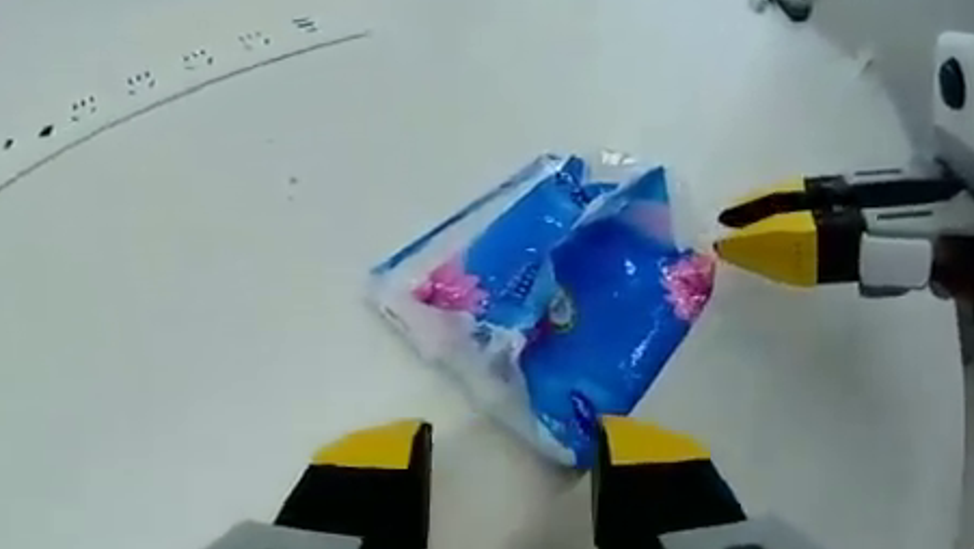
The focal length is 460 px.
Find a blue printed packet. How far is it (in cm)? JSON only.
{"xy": [521, 308], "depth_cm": 13.9}
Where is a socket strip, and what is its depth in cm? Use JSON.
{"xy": [176, 74], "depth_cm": 21.5}
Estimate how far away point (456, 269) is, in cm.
17.9
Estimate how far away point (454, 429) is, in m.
0.142
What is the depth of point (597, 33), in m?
0.408
